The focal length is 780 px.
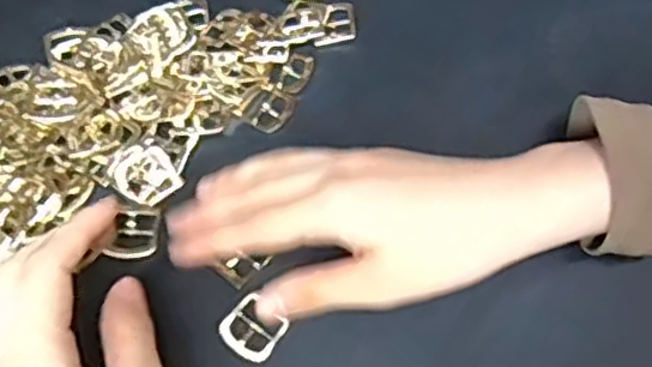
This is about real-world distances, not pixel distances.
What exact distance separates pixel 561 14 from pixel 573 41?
0.020 metres

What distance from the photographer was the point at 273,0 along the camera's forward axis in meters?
0.449

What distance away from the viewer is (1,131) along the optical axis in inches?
16.32

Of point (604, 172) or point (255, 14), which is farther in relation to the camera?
point (255, 14)

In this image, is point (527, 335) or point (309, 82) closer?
point (527, 335)

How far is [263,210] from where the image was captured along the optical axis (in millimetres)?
346

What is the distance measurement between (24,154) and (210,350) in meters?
0.138

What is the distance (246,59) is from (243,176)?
3.20 inches

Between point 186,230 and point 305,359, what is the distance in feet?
0.261

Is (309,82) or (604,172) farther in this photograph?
(309,82)

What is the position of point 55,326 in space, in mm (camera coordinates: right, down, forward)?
(-92, 49, 296)

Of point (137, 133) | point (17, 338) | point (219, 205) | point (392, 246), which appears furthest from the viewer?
point (137, 133)

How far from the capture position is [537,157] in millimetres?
334

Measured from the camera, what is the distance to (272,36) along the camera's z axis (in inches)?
16.95

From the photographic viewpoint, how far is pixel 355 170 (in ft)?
1.113

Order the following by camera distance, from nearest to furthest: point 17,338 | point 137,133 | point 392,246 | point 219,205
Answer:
point 17,338
point 392,246
point 219,205
point 137,133

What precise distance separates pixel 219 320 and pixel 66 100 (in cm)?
14.3

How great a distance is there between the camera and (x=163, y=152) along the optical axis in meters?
0.404

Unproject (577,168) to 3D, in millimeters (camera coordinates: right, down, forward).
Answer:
(107, -6, 322)

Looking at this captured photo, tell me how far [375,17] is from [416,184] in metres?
0.143

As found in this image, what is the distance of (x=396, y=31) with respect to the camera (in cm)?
43.6

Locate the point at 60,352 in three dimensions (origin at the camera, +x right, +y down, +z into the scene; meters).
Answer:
(-0.089, 0.057, 0.290)

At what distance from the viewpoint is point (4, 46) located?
456 mm
